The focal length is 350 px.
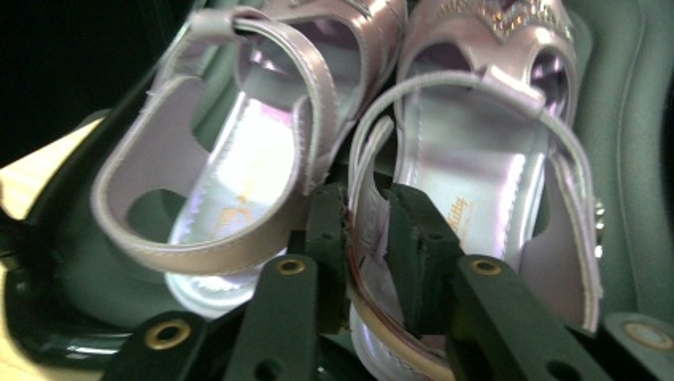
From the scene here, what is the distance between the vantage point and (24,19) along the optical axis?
46.66 inches

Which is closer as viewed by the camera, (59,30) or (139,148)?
(139,148)

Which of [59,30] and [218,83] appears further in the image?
[59,30]

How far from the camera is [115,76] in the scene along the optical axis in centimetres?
151.9

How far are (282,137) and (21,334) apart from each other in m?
0.128

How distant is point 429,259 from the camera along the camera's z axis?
73 millimetres

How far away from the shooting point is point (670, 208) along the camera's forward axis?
127mm

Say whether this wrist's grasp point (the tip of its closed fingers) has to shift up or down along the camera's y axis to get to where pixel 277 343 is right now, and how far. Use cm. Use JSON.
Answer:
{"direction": "down", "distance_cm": 1.6}

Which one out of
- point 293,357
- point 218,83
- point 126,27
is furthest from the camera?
point 126,27

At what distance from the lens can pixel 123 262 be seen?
0.518ft

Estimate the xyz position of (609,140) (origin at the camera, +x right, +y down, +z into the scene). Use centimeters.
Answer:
(11.6, -2.1, 14.5)

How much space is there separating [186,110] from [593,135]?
0.171 meters

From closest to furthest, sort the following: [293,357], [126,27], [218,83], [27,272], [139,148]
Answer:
[293,357] < [139,148] < [27,272] < [218,83] < [126,27]

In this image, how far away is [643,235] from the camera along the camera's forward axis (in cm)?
12.6

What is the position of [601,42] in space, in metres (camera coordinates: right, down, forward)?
(0.128, -0.072, 0.165)

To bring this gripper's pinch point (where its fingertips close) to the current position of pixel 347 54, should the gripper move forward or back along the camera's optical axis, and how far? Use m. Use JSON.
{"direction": "forward", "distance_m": 0.034}

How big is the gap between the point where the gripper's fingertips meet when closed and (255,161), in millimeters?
68

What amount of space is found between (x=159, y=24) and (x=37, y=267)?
5.455 feet

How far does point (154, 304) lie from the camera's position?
0.147m

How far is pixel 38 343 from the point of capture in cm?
13.0

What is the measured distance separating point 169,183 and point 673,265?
0.621 ft

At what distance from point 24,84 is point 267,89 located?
159.4cm

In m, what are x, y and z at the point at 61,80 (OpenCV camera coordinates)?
(-1.090, -0.436, 1.358)

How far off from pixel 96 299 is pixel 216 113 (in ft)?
0.342

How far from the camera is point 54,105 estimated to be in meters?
1.376

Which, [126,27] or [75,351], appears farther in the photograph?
[126,27]

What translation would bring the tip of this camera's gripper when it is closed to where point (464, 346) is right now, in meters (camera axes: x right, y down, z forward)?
(0.016, 0.024, -0.045)
